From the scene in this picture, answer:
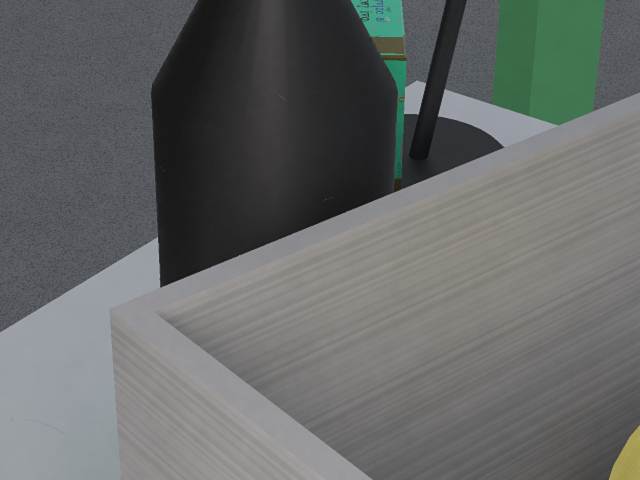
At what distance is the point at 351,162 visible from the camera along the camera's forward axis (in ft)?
1.76

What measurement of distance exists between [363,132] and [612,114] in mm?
99

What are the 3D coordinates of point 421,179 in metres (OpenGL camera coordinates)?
(0.061, 0.037, -0.950)

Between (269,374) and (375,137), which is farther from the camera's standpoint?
(375,137)

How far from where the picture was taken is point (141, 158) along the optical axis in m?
2.57

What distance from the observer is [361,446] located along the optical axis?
21.70 inches

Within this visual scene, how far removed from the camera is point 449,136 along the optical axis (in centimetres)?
99.9

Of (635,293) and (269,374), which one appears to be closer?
(269,374)

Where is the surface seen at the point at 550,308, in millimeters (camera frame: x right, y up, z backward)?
(87, -26, -592)

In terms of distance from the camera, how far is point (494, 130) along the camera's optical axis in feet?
3.43

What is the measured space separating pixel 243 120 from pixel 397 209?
6.0 centimetres

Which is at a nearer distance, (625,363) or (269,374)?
(269,374)

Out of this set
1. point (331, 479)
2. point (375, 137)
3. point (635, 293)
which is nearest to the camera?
point (331, 479)

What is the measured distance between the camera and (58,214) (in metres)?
2.41

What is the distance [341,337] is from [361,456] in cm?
5.6

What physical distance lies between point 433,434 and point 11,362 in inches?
12.25

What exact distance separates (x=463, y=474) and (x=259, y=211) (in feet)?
0.46

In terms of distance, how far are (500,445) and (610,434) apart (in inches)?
2.90

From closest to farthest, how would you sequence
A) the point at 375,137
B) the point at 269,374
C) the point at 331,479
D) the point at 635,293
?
the point at 331,479, the point at 269,374, the point at 375,137, the point at 635,293

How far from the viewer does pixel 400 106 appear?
0.62 m

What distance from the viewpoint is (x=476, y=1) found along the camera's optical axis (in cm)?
315.8

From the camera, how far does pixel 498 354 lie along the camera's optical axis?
583 millimetres

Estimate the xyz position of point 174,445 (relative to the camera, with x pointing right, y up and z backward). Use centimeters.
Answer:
(-4.2, -5.9, -45.5)
